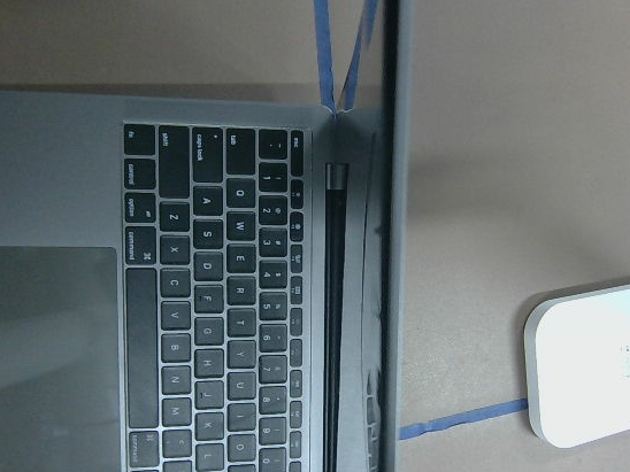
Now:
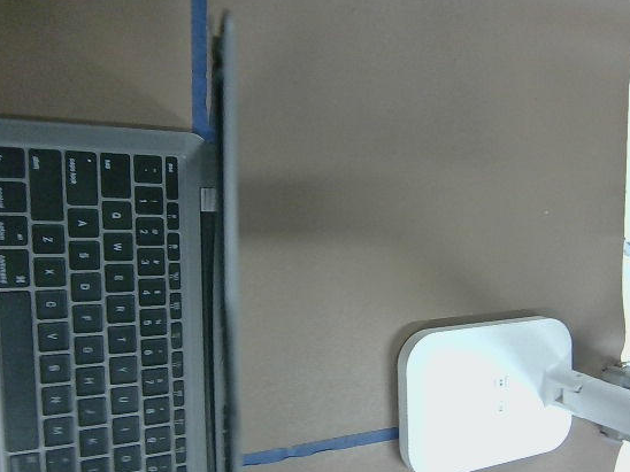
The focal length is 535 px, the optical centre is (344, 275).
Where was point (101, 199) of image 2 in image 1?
[226, 176]
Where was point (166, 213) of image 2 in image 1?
[290, 190]
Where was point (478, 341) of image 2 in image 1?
[602, 305]
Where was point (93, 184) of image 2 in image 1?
[219, 160]
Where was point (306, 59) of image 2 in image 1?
[417, 18]
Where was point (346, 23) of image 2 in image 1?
out of view
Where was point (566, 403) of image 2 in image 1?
out of view
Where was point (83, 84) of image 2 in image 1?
[204, 59]
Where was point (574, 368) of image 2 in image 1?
out of view
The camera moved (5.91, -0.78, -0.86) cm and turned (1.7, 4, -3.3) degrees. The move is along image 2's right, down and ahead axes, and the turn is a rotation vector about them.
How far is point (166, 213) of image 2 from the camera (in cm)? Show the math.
Match in image 1: (290, 190)
Lens distortion: small
Without the rotation = (290, 190) rotated by (-1.7, -4, 3.3) degrees = (257, 201)
Shift in x = 257 - 166 = 91 px
Pixels from centre = 257 - 344 = -87 px
Depth = (focal length · move right - pixels from centre · move ahead) / shift = (535 · 5.91 - (-87) · (-0.86)) / 91 = (3161.85 - 74.82) / 91 = 3087.03 / 91 = 33.9 cm
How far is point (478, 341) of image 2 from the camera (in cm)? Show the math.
Match in image 1: (602, 305)
Lens distortion: small
Without the rotation = (602, 305) rotated by (-1.7, -4, 3.3) degrees = (555, 333)
Shift in x = 555 - 478 = 77 px
Pixels from centre = 555 - 344 = 211 px
Depth = (focal length · move right - pixels from centre · move ahead) / shift = (535 · 5.91 - 211 · (-0.86)) / 77 = (3161.85 - (-181.46)) / 77 = 3343.31 / 77 = 43.4 cm
